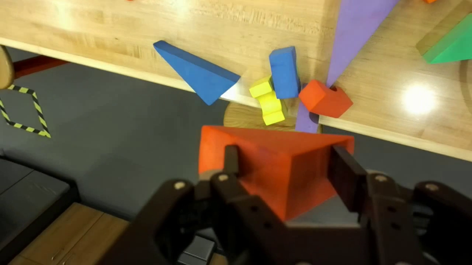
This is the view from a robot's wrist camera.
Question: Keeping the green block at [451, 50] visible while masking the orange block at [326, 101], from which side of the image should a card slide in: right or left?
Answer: Left.

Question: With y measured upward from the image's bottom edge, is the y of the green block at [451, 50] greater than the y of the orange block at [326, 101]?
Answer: Yes.

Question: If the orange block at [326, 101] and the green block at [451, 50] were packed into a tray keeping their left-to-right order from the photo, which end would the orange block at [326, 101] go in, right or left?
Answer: Left.

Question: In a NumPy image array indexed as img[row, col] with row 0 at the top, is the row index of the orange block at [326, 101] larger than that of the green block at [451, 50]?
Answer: Yes.

